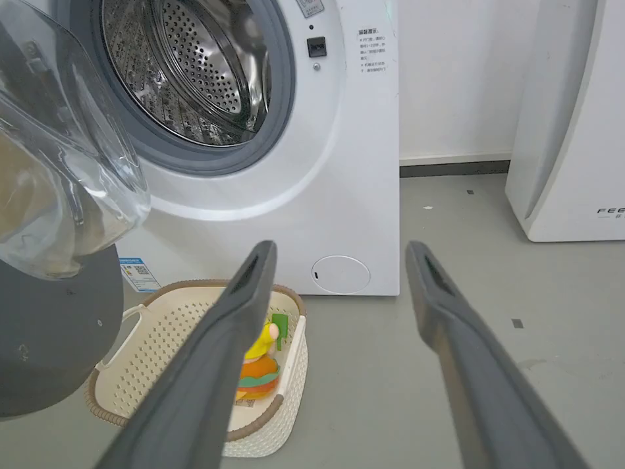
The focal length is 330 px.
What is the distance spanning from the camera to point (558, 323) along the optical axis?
1.839ft

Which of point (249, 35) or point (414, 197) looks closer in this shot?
point (249, 35)

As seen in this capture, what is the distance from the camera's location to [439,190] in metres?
0.949

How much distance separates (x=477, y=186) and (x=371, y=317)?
1.839ft

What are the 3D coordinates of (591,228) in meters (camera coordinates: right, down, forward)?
(0.598, -0.013, 0.645)

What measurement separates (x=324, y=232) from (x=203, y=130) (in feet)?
1.492

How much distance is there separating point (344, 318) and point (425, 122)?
615mm

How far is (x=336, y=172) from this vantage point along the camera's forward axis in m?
0.483

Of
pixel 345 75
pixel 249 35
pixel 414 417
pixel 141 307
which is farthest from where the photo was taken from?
pixel 249 35

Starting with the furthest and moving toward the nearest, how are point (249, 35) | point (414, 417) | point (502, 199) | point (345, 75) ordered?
point (502, 199), point (249, 35), point (414, 417), point (345, 75)

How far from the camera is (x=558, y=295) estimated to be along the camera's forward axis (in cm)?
60.2

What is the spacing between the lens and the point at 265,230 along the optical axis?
1.911ft

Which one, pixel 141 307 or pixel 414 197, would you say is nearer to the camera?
pixel 141 307

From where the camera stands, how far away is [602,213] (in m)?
0.614

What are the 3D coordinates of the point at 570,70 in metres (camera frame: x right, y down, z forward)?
(0.430, -0.276, 0.500)

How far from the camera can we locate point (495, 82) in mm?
806

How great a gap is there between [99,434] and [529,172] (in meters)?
0.974

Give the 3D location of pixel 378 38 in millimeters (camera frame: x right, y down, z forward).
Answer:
(75, -223, 360)

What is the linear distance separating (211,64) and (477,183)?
2.616 ft

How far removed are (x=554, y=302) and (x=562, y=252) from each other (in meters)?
0.153

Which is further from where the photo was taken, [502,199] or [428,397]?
[502,199]

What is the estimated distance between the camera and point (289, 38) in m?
0.399

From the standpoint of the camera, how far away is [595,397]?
455mm
